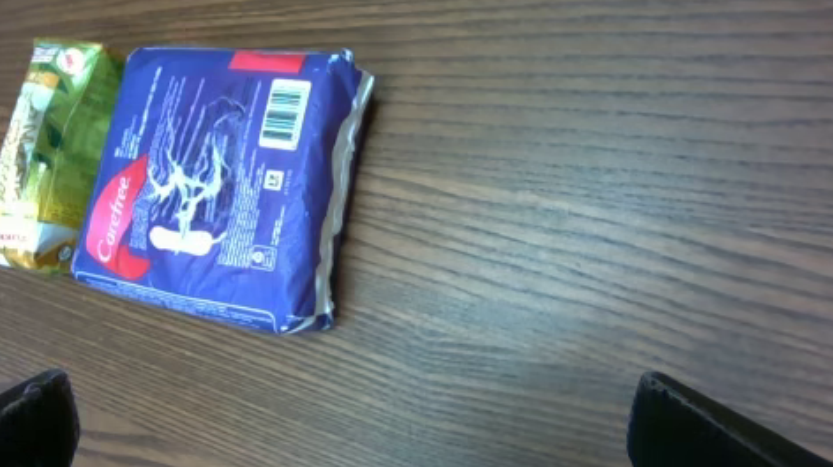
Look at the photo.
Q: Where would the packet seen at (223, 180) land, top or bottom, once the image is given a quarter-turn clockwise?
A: top
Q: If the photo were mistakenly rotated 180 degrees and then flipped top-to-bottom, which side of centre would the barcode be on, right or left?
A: right
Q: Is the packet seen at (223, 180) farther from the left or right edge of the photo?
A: right
